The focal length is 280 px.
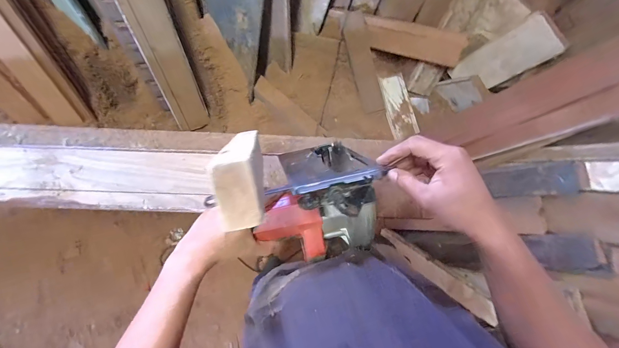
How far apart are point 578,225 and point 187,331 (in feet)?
5.016

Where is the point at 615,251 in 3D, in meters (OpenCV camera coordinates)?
(0.849, 0.214, 0.776)

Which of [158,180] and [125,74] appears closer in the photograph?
[158,180]

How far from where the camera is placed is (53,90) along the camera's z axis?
1098 mm

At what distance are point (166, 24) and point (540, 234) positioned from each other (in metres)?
1.423

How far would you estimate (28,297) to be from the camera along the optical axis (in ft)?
4.227

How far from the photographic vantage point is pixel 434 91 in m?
1.418

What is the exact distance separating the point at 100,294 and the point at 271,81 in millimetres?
1292

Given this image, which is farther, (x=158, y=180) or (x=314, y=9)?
(x=314, y=9)

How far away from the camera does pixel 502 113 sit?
119.5cm

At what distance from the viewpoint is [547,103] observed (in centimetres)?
106.7

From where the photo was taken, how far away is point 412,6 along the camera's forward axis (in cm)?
128.7

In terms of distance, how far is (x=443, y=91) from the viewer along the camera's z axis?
1.379 m

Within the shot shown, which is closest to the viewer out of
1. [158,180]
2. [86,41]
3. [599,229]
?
[158,180]

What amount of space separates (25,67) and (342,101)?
1250 millimetres

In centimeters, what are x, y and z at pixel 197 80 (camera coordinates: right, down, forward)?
(-50.2, -41.9, 125.9)

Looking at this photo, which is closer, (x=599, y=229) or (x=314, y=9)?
(x=599, y=229)

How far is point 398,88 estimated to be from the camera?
1342mm

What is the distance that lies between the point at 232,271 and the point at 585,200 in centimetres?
137.1

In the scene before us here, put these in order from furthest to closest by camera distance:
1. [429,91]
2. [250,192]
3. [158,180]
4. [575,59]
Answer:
[429,91]
[575,59]
[158,180]
[250,192]

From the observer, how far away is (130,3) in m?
0.897

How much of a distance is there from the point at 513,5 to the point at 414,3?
38.5 centimetres

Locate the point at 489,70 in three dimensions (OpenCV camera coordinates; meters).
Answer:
(0.789, -0.456, 1.230)
